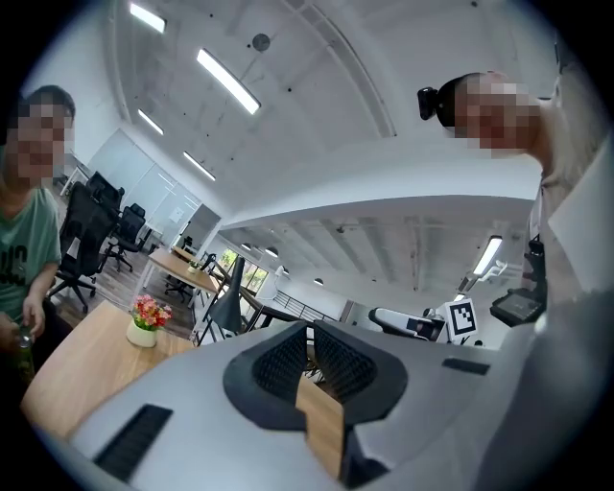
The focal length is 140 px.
<question>Along the viewing direction, how far away is point (343,159) (m)? A rough figure will do. Digits only.</question>
<answer>1.9</answer>
<question>Give the depth of point (376,135) relative to the camera. Answer in m. A rough figure will do. Digits only.</question>
<answer>1.6</answer>
<question>How much is the distance from point (331,358) to point (370,226) (m)? A rough figure will do. Digits only.</question>
<answer>3.6</answer>
<question>Find the distance between point (263,293) and the camera. Answer in m. A rough figure will do. Digits only.</question>
<answer>7.3</answer>
<question>Tell me if point (334,246) is beyond 3.6 metres from the camera. Return a boolean.</question>
<answer>True</answer>
<question>Which one is more in the foreground, point (331,358) or point (370,226)?</question>
<answer>point (331,358)</answer>
